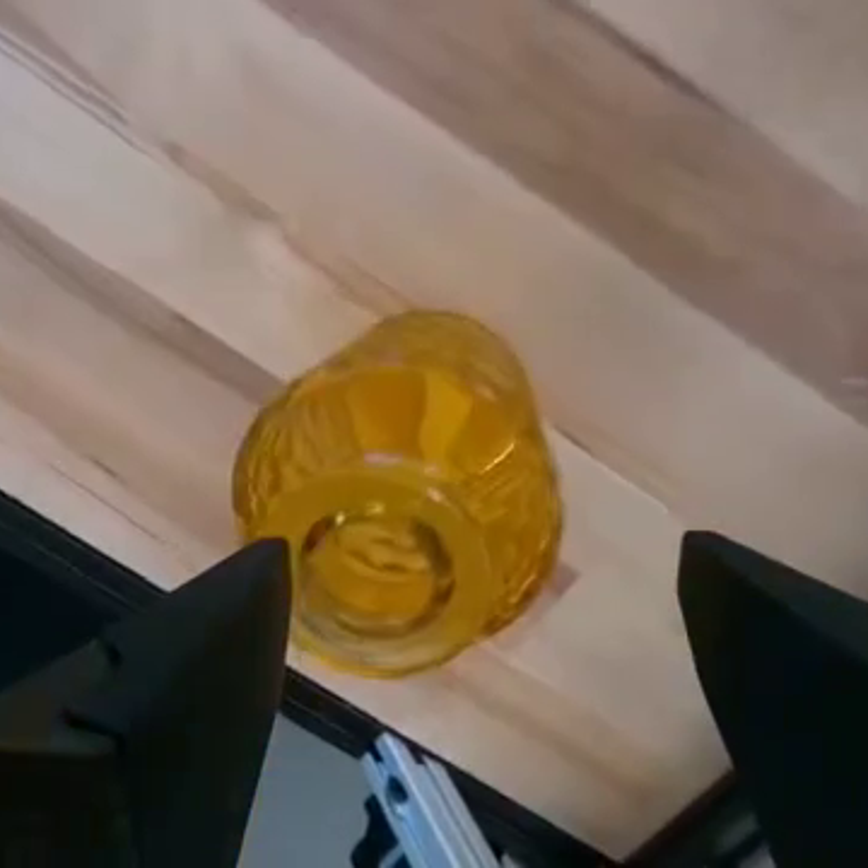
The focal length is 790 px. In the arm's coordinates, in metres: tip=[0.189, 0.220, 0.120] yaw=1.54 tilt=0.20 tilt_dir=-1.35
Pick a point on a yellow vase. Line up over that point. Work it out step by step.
Yellow vase: pixel (374, 522)
Spot straight below the gripper: (535, 326)
Error right in the picture ~ -0.024 m
Error up in the picture ~ -0.013 m
Picture right, in the arm's axes = (cos(yaw), sin(yaw)) = (cos(1.54), sin(1.54)) = (0.031, 1.000)
Picture up, in the arm's axes = (-sin(yaw), cos(yaw)) = (-1.000, 0.031)
Move = error right * picture right + error up * picture up = -0.024 * (0.031, 1.000) + (-0.013) * (-1.000, 0.031) = (0.012, -0.024) m
New position = tip + move = (0.189, 0.220) + (0.012, -0.024) = (0.201, 0.196) m
Length of the move = sqrt(0.012**2 + (-0.024)**2) = 0.027 m
Already lined up (within 0.02 m)? 0.027 >= 0.02, so no
